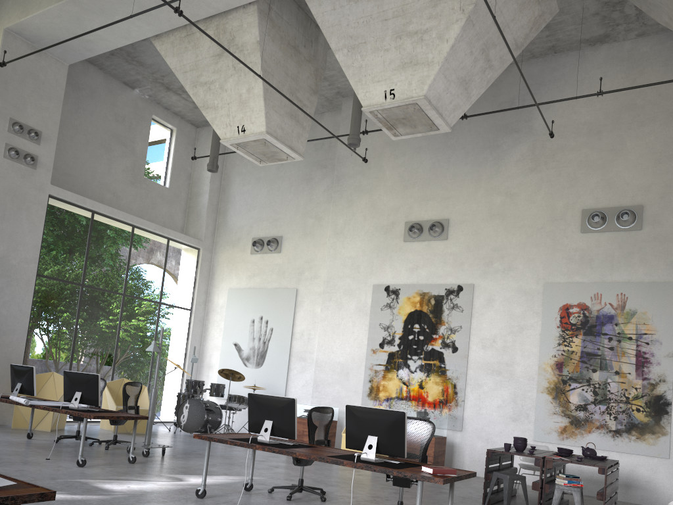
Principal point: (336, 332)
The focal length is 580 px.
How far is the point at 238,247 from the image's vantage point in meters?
16.1

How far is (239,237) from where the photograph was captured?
1612 cm

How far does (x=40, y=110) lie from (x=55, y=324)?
1747 cm

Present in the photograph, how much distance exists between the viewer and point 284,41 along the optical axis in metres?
10.6

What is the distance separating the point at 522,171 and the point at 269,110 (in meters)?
5.20

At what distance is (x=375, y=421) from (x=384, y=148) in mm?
9175

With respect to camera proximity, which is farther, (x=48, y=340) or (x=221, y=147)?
(x=48, y=340)

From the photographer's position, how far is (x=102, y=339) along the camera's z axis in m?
30.5

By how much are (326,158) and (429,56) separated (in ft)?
21.3

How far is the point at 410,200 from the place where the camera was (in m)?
12.9

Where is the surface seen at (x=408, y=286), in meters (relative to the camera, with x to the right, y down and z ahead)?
(1.58, -1.02, 12.66)

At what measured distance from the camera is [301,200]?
1515cm

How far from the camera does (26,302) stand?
12012mm

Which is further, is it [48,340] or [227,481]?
[48,340]

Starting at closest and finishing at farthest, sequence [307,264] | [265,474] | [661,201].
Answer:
[265,474], [661,201], [307,264]

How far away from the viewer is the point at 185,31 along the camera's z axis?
10.9 meters

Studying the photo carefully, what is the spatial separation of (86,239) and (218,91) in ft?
80.7

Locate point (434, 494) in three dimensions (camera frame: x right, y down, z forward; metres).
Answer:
(1.47, 2.43, 8.66)

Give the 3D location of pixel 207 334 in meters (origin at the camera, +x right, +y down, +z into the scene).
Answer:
(-3.64, 0.04, 16.25)

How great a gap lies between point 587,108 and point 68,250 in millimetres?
28399

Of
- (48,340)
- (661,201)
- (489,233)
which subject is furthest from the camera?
(48,340)

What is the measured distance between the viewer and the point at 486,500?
814 cm

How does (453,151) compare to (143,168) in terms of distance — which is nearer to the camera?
(453,151)
